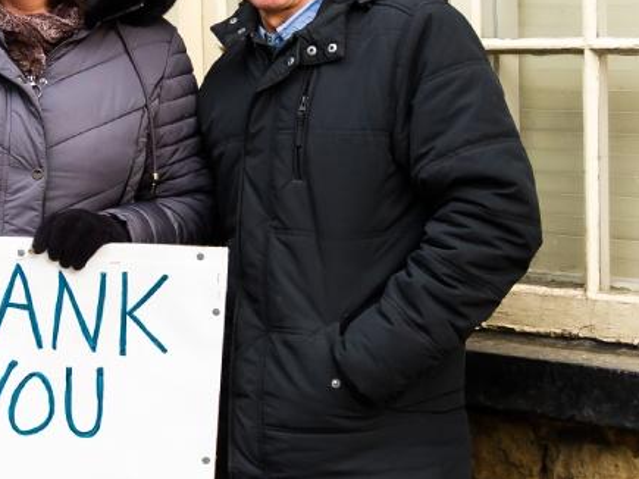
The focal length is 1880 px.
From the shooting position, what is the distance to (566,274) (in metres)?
3.66

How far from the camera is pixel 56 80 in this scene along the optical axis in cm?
320

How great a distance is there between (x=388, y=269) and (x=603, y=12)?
814 mm

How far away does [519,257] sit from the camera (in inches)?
114

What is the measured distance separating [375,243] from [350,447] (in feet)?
1.07

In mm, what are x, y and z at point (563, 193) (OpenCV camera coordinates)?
(464, -88, 3647)

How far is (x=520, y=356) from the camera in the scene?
3441 mm

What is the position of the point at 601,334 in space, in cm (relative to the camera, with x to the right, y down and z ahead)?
(52, 18, 353)

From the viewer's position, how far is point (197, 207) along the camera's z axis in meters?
3.23

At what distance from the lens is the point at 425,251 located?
289 cm

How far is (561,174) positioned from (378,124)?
771 millimetres

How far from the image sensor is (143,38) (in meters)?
3.30

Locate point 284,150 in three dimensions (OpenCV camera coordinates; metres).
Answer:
(-0.06, -0.14, 3.04)

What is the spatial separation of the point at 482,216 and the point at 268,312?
15.9 inches

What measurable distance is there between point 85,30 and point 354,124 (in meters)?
0.57

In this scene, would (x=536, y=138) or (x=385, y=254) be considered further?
(x=536, y=138)

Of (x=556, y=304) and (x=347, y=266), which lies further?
(x=556, y=304)

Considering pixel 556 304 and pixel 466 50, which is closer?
pixel 466 50

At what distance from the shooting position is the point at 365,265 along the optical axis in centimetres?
299

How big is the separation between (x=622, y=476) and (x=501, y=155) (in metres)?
0.80

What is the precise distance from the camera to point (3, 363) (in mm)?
3082
